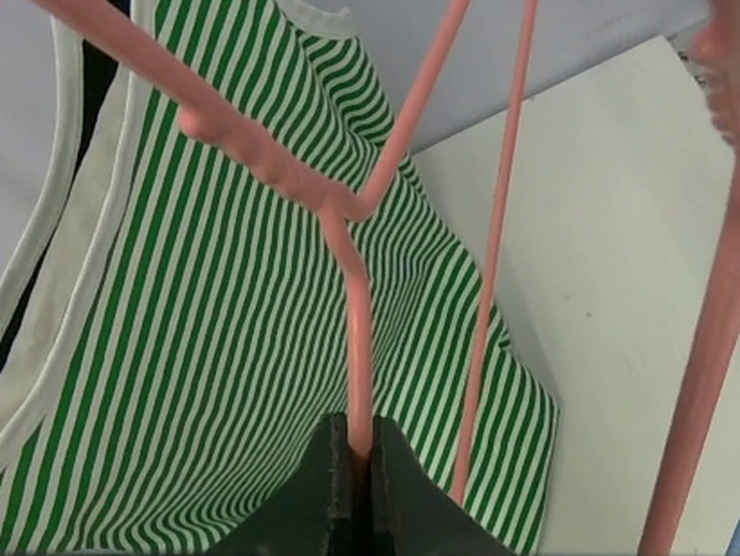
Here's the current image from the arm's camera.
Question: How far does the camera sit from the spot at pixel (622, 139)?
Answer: 23.3 inches

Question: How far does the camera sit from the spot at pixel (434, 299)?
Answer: 20.4 inches

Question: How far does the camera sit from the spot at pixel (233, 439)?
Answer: 13.6 inches

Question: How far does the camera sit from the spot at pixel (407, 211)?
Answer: 18.5 inches

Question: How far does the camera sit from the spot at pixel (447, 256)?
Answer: 20.7 inches

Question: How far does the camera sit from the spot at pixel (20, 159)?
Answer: 20.9 inches

